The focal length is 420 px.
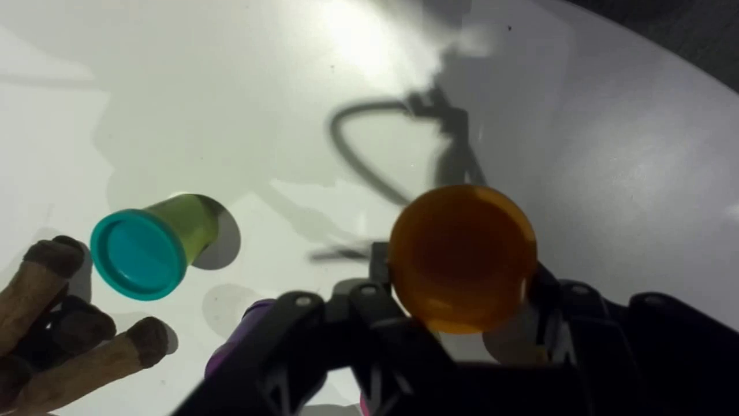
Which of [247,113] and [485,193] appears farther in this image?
[247,113]

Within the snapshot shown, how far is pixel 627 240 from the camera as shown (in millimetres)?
236

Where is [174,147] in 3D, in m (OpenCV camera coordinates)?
(-0.120, -0.039, 0.259)

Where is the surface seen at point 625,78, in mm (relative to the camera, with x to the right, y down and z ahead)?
(126, -66, 209)

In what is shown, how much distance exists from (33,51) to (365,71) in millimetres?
199

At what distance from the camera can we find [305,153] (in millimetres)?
247

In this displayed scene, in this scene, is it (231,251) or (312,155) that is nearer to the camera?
(312,155)

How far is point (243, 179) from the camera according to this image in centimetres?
25.9

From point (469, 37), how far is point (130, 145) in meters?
0.210

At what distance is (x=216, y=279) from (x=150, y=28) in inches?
6.22

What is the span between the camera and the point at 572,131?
0.221 metres

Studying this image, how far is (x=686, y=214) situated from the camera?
22.6 centimetres

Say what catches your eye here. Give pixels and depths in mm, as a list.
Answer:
- orange cup (462, 231): 144 mm

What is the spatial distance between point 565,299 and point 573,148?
12.9cm

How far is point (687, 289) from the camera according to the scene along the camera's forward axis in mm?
240

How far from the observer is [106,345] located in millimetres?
281

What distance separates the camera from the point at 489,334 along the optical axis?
26.8 cm

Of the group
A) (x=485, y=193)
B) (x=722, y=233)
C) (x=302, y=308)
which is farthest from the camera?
(x=722, y=233)
